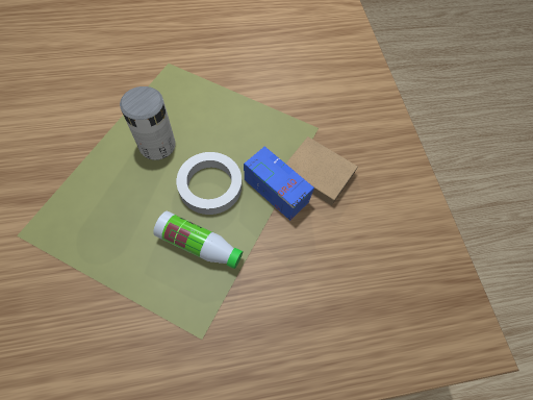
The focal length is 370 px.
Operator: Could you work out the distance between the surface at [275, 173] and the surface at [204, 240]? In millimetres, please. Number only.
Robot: 156
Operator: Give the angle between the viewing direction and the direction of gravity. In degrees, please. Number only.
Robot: 26
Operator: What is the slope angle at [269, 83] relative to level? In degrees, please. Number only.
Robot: 0
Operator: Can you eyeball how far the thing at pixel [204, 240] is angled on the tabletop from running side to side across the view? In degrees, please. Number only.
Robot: 25
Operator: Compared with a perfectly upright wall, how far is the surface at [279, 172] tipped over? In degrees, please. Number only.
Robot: 90
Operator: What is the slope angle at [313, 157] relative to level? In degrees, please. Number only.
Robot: 0
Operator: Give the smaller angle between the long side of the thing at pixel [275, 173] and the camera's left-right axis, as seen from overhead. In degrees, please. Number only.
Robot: 44
